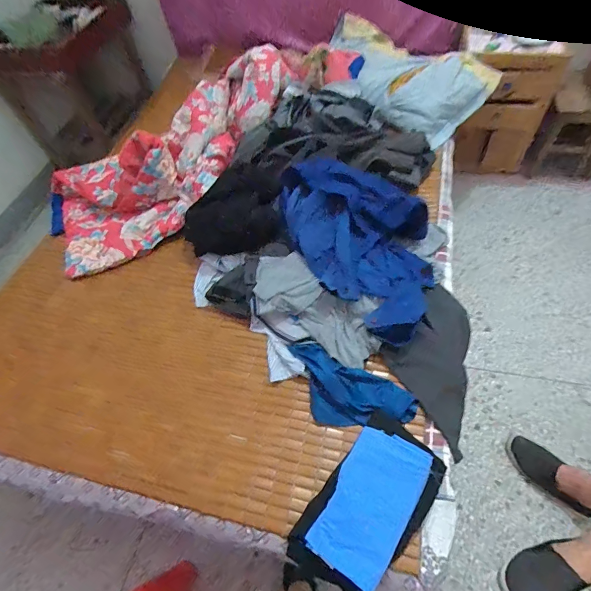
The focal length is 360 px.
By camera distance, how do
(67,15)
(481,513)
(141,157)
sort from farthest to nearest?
1. (67,15)
2. (141,157)
3. (481,513)

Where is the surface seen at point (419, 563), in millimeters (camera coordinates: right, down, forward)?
(219, 472, 638)

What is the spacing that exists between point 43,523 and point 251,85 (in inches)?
62.34

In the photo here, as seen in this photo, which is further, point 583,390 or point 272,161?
point 583,390

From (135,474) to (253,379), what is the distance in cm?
32.1

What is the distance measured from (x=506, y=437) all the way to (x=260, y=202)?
3.513 ft

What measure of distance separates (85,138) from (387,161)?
222.3cm

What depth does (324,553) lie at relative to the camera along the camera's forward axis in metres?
0.633

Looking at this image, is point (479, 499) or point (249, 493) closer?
point (249, 493)

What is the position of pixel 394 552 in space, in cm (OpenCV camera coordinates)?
(16.7, 43.6, 61.6)

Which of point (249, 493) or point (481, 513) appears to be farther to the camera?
point (481, 513)

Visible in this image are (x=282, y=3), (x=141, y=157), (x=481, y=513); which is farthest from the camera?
(x=282, y=3)

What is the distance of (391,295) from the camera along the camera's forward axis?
88.2cm

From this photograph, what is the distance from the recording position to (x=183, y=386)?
35.60 inches

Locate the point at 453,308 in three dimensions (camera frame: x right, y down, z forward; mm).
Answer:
(404, 32, 928)

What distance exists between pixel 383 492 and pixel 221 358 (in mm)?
484

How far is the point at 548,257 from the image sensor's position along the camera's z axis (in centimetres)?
153.7

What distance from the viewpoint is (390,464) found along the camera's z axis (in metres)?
0.676

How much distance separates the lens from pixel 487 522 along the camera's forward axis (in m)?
1.042

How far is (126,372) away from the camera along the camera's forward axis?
38.62 inches

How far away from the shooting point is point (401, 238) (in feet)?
3.335

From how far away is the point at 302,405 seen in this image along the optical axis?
0.833m

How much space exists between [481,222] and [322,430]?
4.575 ft
